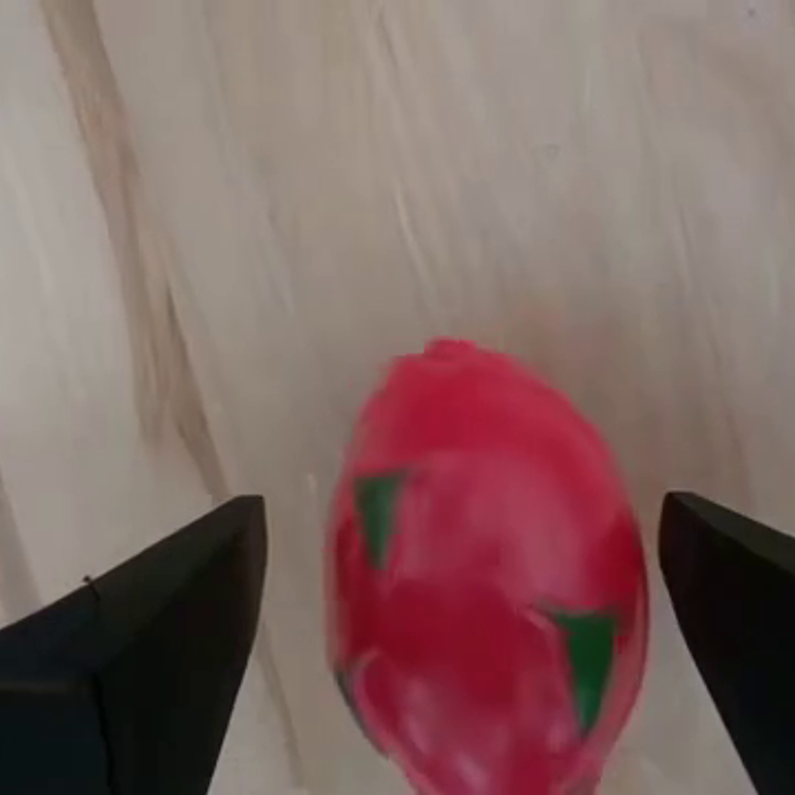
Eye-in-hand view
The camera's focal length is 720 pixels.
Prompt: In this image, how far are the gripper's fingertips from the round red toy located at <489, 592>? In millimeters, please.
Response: 23

